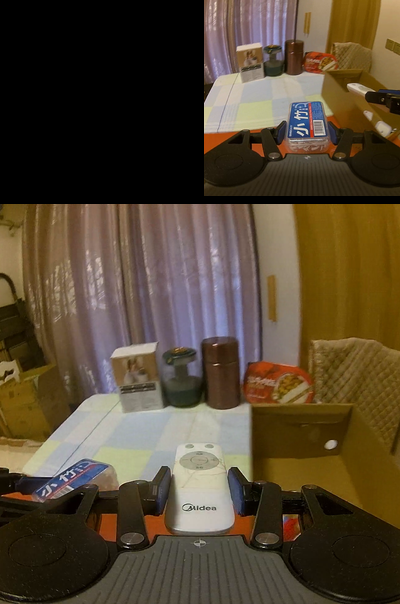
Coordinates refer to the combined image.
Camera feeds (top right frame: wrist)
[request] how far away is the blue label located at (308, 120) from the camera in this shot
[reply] 0.141 m
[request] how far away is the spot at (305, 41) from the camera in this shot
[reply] 1.043 m
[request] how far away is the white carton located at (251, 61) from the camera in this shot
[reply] 0.505 m
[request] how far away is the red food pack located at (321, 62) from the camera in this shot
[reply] 0.642 m
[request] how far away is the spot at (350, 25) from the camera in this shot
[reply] 0.636 m
